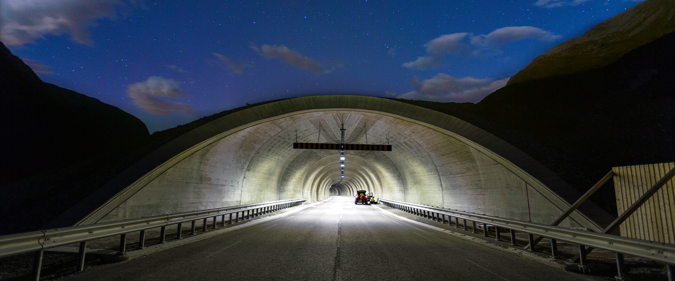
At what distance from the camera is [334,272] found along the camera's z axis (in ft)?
15.4

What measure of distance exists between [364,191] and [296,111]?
1031 inches

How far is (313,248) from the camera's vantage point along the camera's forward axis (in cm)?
691

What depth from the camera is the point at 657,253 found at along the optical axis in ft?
11.7

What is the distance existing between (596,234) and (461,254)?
8.30 feet

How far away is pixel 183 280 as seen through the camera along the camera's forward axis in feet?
13.9

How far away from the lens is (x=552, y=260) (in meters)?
5.58

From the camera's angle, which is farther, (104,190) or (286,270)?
(104,190)

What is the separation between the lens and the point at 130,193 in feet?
36.2

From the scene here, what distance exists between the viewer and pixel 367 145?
61.3 ft

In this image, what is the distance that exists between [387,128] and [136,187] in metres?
13.7

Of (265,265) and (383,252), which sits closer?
(265,265)

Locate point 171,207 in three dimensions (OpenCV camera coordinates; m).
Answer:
(-8.09, 3.26, 13.51)

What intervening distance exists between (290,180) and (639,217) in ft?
88.6

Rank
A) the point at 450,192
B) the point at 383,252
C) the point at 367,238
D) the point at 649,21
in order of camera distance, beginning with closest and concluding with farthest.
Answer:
the point at 383,252 → the point at 367,238 → the point at 450,192 → the point at 649,21

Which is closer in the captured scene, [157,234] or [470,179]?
[157,234]

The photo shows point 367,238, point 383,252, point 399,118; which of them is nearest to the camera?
point 383,252

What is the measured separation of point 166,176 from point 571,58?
5093cm

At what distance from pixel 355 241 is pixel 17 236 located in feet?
22.1

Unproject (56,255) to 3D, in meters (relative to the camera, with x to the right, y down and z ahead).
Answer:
(-6.16, 2.52, 6.10)

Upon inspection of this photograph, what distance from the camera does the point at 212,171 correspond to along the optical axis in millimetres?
16078

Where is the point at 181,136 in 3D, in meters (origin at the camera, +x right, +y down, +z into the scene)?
(-7.28, -0.21, 12.97)

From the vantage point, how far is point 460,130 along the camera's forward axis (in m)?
13.2
